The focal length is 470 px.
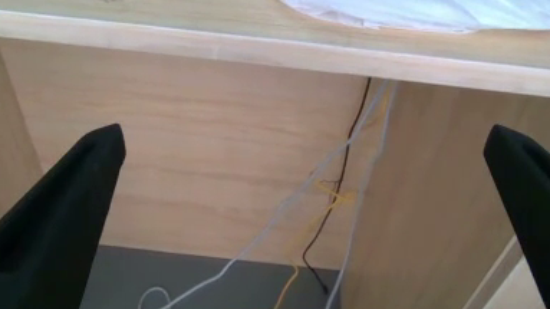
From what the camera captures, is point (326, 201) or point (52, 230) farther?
point (326, 201)

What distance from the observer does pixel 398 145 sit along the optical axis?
783 millimetres

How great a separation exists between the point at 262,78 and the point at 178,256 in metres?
0.592

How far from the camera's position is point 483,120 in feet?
1.637

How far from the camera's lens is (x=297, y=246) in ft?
3.839

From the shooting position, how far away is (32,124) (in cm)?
96.5

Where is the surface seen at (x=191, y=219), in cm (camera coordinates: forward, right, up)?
(114.4, -19.8, -15.3)

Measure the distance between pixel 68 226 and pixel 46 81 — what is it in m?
0.895

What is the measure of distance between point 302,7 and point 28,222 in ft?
0.825

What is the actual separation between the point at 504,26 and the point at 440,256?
361 millimetres

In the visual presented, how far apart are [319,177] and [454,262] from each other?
1.588ft

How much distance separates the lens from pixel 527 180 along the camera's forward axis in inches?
4.46

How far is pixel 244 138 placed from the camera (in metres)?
0.953

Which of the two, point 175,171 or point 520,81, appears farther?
point 175,171

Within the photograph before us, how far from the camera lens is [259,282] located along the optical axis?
3.912 feet

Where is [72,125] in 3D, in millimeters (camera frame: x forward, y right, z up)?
(962, -406, 58)

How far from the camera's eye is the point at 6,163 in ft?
3.017

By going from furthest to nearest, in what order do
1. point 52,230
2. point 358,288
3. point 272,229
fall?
point 272,229 → point 358,288 → point 52,230

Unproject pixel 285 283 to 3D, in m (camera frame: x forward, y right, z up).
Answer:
(1.195, 0.026, -0.322)

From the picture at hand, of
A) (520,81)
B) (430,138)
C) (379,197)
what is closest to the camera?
(520,81)

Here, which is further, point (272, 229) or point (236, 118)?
point (272, 229)

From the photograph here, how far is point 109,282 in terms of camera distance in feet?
3.885

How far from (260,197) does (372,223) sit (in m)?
0.268
